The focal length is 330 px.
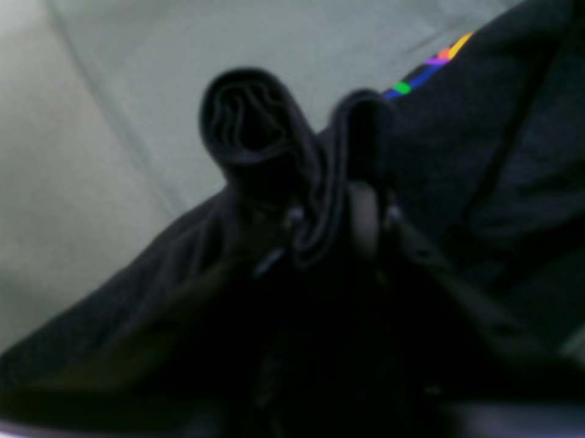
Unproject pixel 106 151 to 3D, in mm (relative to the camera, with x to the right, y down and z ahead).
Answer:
(-111, -41, 216)

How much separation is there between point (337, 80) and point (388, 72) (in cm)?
3.3

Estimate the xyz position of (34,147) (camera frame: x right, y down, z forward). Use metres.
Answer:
(-0.158, -0.044, 0.225)

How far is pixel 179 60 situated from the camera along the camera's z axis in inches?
8.87

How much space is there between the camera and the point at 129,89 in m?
0.224

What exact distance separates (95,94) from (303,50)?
5.33 inches

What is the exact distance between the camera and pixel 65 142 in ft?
0.728

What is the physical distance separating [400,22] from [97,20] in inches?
8.03

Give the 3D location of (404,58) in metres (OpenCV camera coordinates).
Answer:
(0.073, -0.104, 0.207)

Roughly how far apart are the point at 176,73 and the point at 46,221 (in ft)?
0.384

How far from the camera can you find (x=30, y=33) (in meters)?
0.249

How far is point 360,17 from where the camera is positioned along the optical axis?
0.703 feet

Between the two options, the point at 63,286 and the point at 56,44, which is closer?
the point at 63,286

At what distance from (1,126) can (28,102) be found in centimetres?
2.2

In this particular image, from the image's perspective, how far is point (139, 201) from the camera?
20.5 centimetres

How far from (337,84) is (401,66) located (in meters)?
0.043

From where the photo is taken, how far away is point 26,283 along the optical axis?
0.202 meters

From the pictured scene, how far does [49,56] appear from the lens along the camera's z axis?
0.241m

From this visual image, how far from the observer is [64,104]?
0.230 metres
